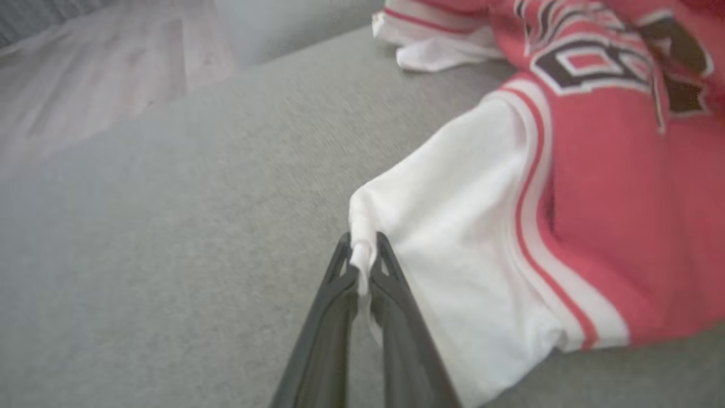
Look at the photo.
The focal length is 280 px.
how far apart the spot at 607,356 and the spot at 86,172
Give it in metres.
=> About 0.338 meters, straight-line.
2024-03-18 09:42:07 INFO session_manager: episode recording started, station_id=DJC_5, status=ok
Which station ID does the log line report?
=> DJC_5
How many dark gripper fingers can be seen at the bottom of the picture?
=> There are two dark gripper fingers.
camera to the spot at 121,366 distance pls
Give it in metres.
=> Close to 0.114 meters.
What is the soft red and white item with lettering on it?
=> It looks like a sports jersey.
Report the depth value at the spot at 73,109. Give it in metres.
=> It's roughly 1.145 meters from the lens.
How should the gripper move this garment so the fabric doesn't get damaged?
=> Keep a gentle pinch on the fabric and lift it slowly so it doesn't stretch or snag.
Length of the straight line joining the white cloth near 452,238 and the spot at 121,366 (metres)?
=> It's about 0.149 meters.
